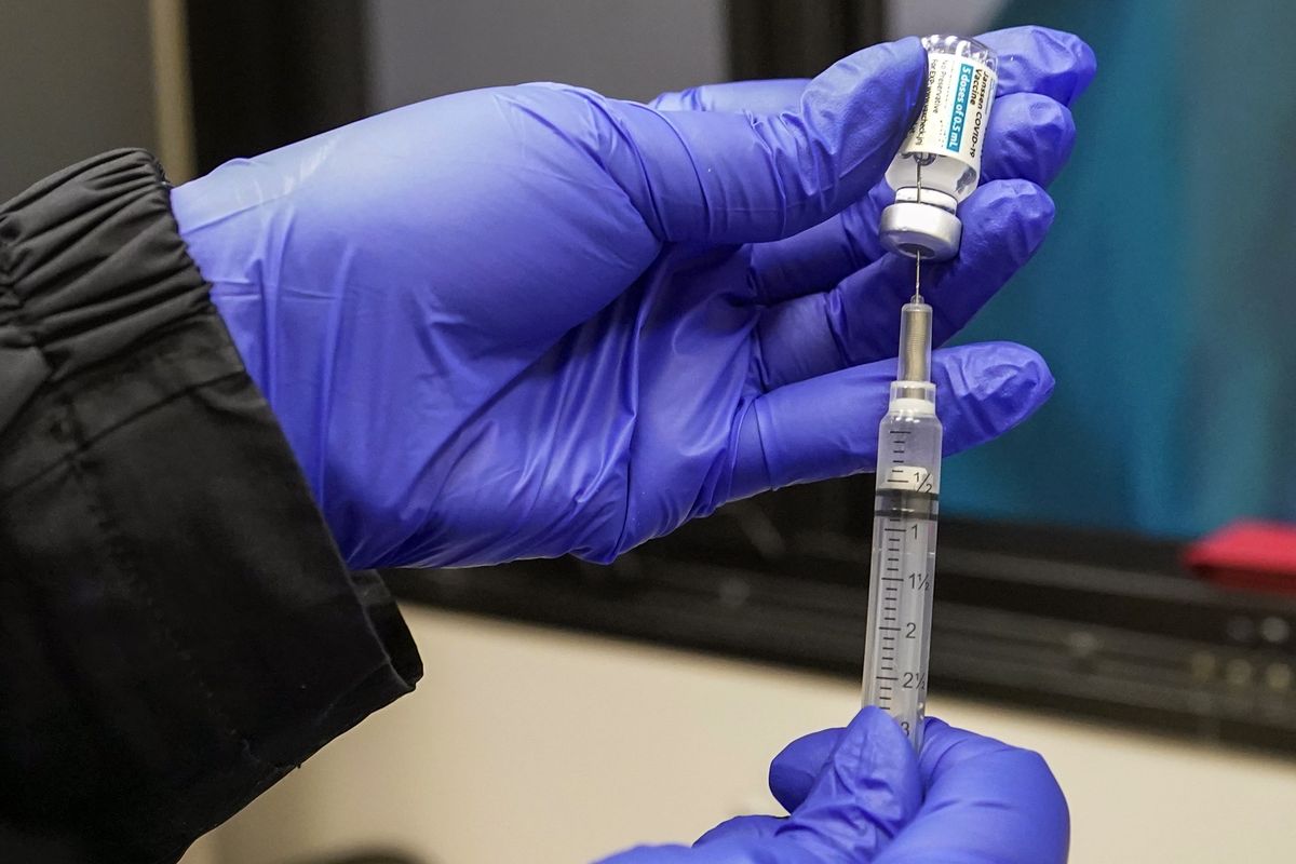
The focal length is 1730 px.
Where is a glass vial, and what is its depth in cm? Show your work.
Position in the image: (941, 150)
Edge pixels: (913, 257), (970, 39)
Apparent size = √((970 − 913)² + (257 − 39)²) = 225 px
Actual size ≈ 3.6 cm
Distance from the camera = focal length × actual size / apparent size = 1730 × 3.6 / 225 = 27.7 cm
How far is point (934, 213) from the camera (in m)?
0.276
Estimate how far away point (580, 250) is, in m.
0.284
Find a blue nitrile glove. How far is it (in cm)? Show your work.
Position in the image: (613, 296)
Edge pixels: (251, 361), (1048, 225)
Apparent size = √((1048 − 251)² + (361 − 225)²) = 809 px
Actual size ≈ 13.4 cm
Distance from the camera = focal length × actual size / apparent size = 1730 × 13.4 / 809 = 28.7 cm
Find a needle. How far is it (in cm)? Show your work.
Position in the image: (918, 251)
Edge pixels: (918, 302), (919, 157)
Apparent size = √((919 − 918)² + (302 − 157)²) = 145 px
Actual size ≈ 2.4 cm
Distance from the camera = focal length × actual size / apparent size = 1730 × 2.4 / 145 = 28.6 cm
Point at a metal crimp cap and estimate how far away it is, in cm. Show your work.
Position in the image: (920, 231)
Edge pixels: (879, 221), (961, 239)
Apparent size = √((961 − 879)² + (239 − 221)²) = 84 px
Actual size ≈ 1.4 cm
Distance from the camera = focal length × actual size / apparent size = 1730 × 1.4 / 84 = 28.8 cm
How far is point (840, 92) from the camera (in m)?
0.283
